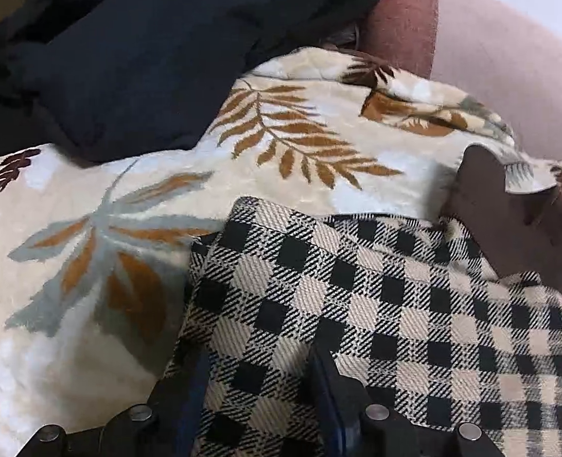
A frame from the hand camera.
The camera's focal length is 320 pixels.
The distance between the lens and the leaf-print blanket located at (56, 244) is 16 cm.
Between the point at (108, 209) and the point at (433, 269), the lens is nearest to the point at (433, 269).
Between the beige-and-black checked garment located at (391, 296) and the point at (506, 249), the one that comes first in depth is the beige-and-black checked garment located at (391, 296).
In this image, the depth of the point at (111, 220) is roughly 17 cm.
